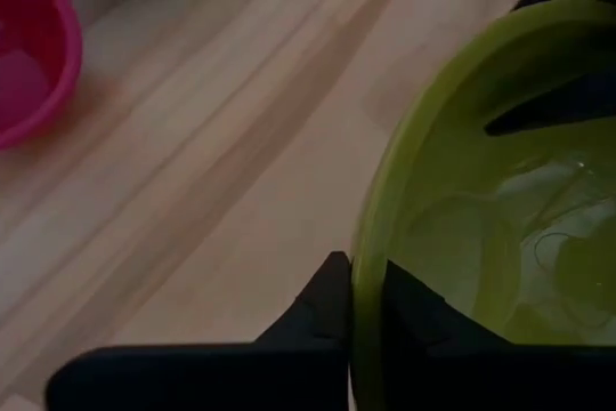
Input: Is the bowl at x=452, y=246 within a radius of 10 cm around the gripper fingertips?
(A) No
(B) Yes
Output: B
